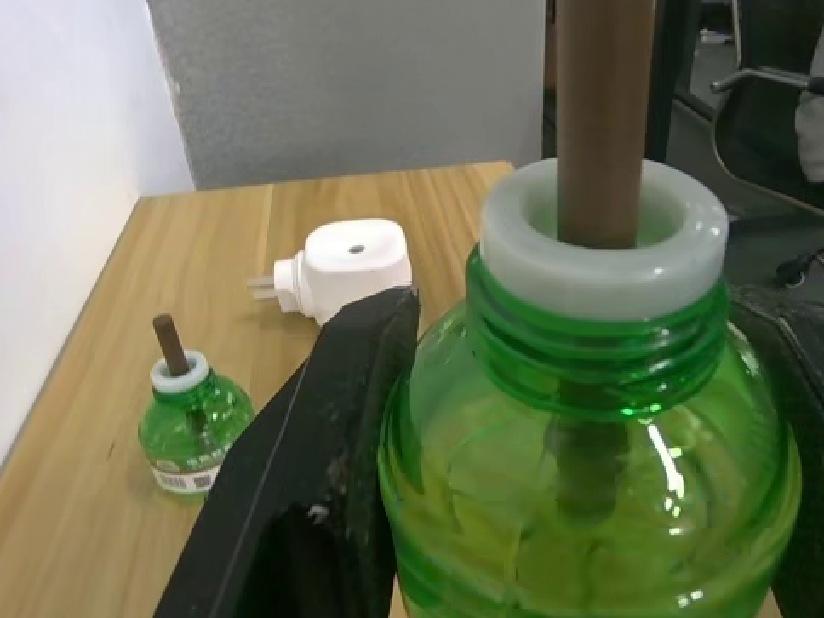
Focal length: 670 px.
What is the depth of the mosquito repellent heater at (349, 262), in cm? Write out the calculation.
Physical size ≈ 8.4 cm
Endpoints: (265, 301), (406, 237)
Size in pixels = √((406 - 265)² + (301 - 237)²) = 155 px
Depth = focal length · physical size / size in pixels = 670 · 8.4 / 155 = 36.3 cm
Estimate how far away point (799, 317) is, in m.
0.077
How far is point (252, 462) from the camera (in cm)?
6.2
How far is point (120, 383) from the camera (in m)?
0.317
